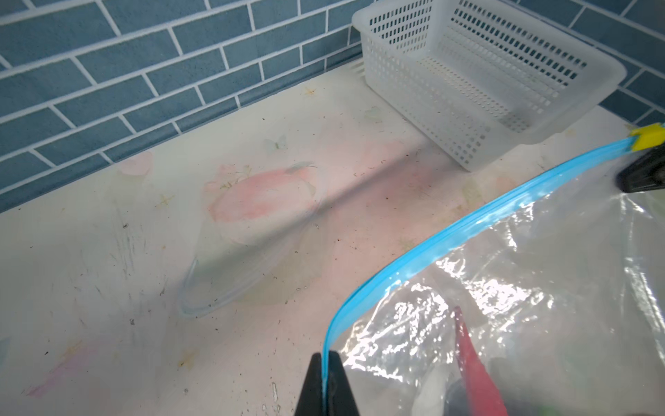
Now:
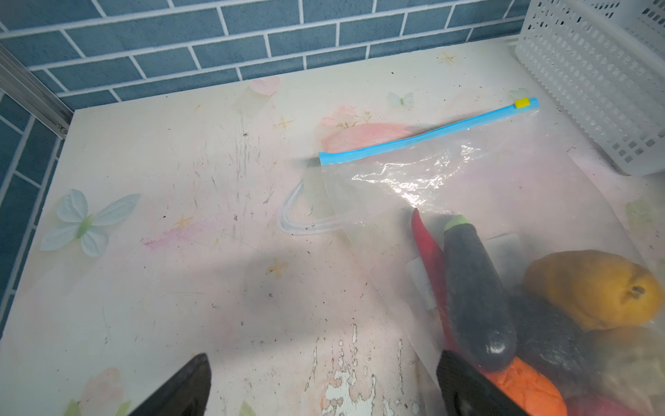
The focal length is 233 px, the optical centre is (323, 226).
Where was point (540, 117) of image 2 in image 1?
[392, 130]
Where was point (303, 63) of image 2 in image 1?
[176, 128]
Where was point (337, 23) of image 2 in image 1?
[194, 86]
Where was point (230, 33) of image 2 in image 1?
[77, 125]
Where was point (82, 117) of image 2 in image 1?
out of view
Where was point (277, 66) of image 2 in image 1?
[147, 138]
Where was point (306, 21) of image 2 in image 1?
[160, 93]
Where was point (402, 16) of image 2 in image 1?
[257, 65]
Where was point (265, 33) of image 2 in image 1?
[120, 114]
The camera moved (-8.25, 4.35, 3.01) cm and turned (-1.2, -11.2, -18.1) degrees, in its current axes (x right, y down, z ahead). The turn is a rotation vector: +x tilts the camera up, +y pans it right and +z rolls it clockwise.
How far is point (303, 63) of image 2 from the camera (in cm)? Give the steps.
Match in image 1: (176, 128)
Lens distortion: small, but non-square pixels can throw off triangulation
Estimated depth ≈ 44.1 cm
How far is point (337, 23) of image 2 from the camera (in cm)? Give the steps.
Match in image 1: (194, 86)
Lens distortion: small, but non-square pixels can throw off triangulation
Estimated depth ≈ 39.8 cm
